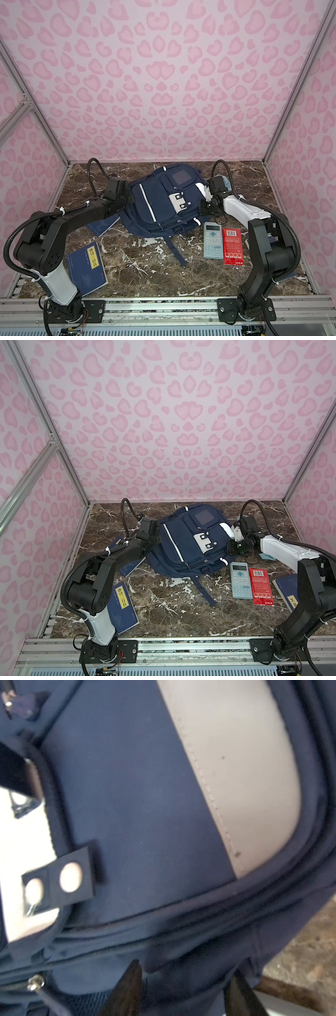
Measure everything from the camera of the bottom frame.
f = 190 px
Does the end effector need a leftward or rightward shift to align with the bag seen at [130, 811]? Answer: left
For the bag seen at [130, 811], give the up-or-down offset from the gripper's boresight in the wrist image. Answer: 2.4 inches up
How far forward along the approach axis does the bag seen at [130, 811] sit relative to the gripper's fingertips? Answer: 1.2 inches
